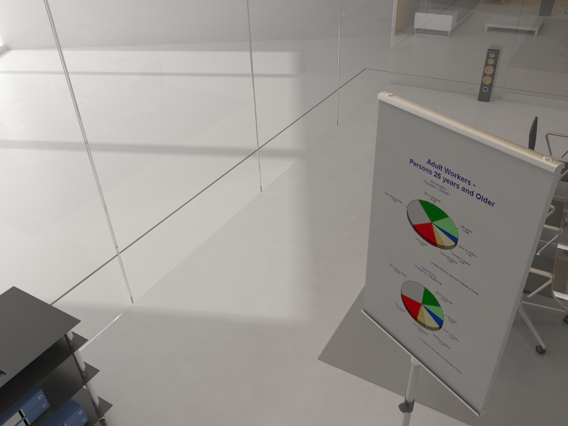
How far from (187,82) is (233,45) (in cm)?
64

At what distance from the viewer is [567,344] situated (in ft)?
11.1

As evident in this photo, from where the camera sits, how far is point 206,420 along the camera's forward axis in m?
3.01

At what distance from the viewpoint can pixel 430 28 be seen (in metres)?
7.07

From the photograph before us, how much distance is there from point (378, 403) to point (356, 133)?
394 cm

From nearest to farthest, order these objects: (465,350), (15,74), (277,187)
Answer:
(465,350)
(15,74)
(277,187)

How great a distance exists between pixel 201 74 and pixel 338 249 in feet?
6.13

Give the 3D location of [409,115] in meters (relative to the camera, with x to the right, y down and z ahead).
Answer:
(0.41, -0.32, 1.63)

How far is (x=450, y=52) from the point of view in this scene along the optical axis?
7.10 m

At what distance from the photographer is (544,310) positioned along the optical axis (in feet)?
11.6

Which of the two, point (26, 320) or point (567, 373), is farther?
point (567, 373)

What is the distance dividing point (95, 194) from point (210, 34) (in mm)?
1552

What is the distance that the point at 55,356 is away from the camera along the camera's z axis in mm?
2557

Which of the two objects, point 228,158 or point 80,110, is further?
point 228,158

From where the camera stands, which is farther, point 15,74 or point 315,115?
point 315,115

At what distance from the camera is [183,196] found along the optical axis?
4.07m

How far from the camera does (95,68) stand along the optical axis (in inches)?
118

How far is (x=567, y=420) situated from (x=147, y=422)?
99.2 inches

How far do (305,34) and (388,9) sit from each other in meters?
2.52

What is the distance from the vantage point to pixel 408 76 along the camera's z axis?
7.59 m

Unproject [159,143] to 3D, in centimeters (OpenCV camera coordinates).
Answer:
(-93, -51, 366)

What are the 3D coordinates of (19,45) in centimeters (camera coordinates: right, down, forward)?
(-138, -87, 255)

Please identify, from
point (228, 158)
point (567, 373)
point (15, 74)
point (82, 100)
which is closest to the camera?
point (15, 74)
